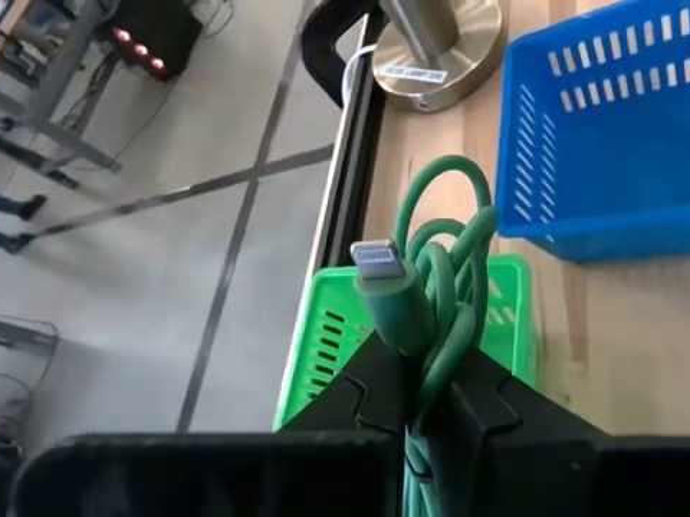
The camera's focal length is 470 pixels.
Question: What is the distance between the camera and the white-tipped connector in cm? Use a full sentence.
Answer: From where the picture was taken, the white-tipped connector is about 7.4 cm away.

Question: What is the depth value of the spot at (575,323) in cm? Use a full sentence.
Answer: Relative to the camera, the spot at (575,323) sits at a depth of 21.1 cm.

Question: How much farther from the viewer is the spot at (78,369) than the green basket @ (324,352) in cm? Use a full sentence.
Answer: The spot at (78,369) is more remote from the camera than the green basket @ (324,352) by 201.8 cm.

